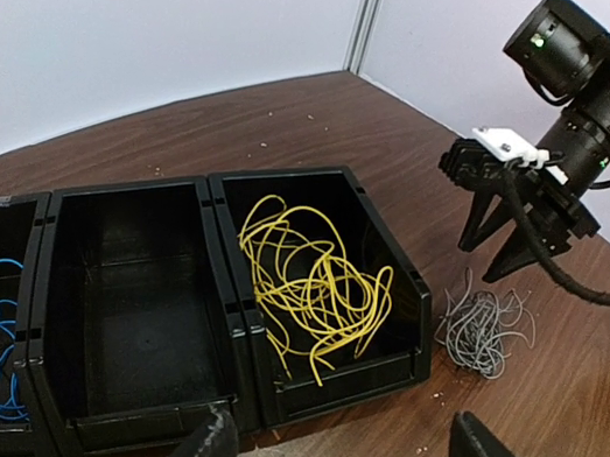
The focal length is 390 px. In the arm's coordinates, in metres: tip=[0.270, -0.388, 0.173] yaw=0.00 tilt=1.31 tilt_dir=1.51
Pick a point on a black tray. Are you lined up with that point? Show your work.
Black tray: pixel (394, 364)
Spot straight below the gripper: below the picture
Offset right in the picture ≈ 0.060 m
Offset up in the picture ≈ 0.095 m
Picture right, in the arm's axes = (cos(yaw), sin(yaw)) = (cos(0.00), sin(0.00)) = (1.000, 0.000)
Picture up, in the arm's axes = (-sin(yaw), cos(yaw)) = (0.000, 1.000)
Move = offset right · picture right + offset up · picture up = 0.060 · (1.000, 0.000) + 0.095 · (0.000, 1.000) = (0.060, 0.095) m
Target = tip + move = (0.270, -0.388) + (0.060, 0.095) = (0.330, -0.293) m
Length of the move = √(0.060² + 0.095²) = 0.112 m
Lined up (within 0.02 m)? 0.112 ≥ 0.02, so no
